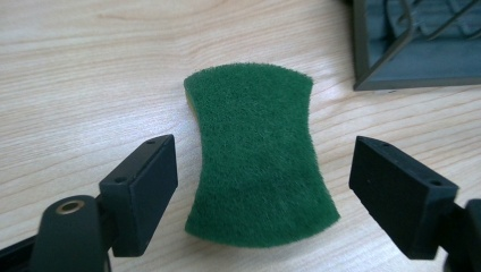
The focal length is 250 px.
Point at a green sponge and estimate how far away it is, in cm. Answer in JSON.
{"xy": [262, 206], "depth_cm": 12.0}
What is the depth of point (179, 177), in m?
0.15
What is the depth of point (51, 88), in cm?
15.5
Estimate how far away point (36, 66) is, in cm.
15.9
